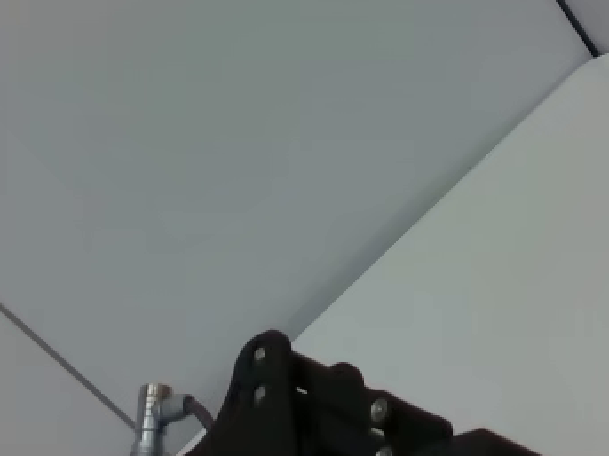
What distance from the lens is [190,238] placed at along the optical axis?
0.673 metres

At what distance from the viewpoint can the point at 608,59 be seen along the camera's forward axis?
0.700 metres

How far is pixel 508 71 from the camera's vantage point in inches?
27.79

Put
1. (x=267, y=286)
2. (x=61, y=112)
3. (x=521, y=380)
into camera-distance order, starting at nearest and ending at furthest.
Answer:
(x=521, y=380)
(x=61, y=112)
(x=267, y=286)

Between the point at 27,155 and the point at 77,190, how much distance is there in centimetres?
3.6

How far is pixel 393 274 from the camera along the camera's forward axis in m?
0.681

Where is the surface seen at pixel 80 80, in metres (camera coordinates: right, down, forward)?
(-0.129, -0.085, 0.620)

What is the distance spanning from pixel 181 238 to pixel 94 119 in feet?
0.308

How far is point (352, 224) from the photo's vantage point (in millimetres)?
706

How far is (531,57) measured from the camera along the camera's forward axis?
0.708 meters

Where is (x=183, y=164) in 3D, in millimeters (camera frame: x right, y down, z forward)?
(-74, -39, 656)

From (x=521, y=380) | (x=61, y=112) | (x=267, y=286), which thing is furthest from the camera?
(x=267, y=286)

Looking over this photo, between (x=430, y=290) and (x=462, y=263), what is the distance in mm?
25

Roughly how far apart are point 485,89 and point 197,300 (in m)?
0.233

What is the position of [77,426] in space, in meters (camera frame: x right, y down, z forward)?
(-0.143, 0.125, 0.688)

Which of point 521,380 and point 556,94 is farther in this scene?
point 556,94

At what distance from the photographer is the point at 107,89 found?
62.6cm

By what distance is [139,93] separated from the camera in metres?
0.633

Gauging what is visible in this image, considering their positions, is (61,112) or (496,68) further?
(496,68)

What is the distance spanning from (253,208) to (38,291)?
0.140 m

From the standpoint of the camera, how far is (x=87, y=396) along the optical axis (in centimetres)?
68.4

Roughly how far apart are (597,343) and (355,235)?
0.222m

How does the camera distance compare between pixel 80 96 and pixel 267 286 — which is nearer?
pixel 80 96
